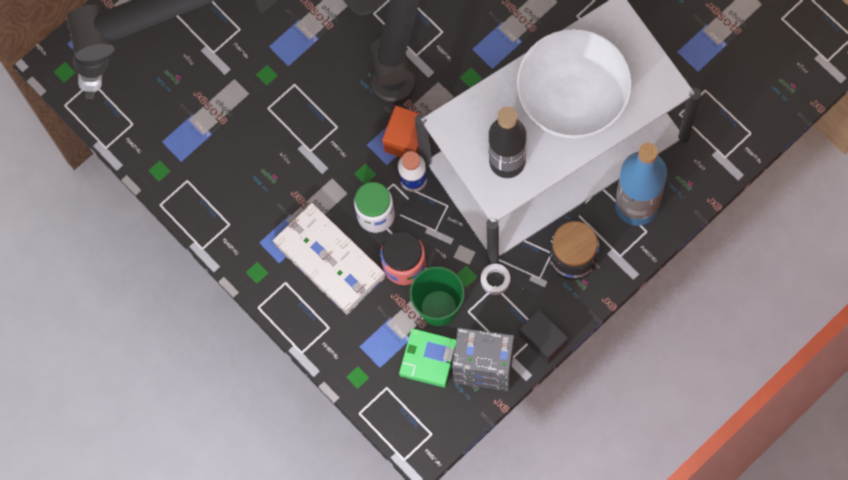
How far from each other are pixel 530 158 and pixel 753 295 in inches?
37.66

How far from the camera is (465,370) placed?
352.1cm

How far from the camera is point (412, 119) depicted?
12.112ft

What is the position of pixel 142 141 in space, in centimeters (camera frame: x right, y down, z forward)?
(-49.4, -17.3, 377.6)

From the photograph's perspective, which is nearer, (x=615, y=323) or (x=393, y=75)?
(x=393, y=75)

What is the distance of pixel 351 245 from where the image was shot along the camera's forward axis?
367.5cm

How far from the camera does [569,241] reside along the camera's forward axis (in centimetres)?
359.1

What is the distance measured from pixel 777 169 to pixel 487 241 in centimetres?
101.0

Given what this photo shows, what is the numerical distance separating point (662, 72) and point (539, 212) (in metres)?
0.348

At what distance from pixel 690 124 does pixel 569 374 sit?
788mm

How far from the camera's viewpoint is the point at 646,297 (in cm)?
429.1

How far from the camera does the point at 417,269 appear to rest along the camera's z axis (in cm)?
362.2

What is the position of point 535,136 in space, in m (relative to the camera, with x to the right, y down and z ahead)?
(0.182, -0.169, 3.505)

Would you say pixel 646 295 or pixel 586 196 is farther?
pixel 646 295

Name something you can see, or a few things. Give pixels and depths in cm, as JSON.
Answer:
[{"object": "block", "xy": [543, 336], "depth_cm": 360.0}, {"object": "box", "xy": [428, 358], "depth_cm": 362.7}]

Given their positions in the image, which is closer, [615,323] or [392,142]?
[392,142]

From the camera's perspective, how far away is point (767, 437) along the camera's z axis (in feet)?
12.571

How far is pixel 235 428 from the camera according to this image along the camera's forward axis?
4.252 meters
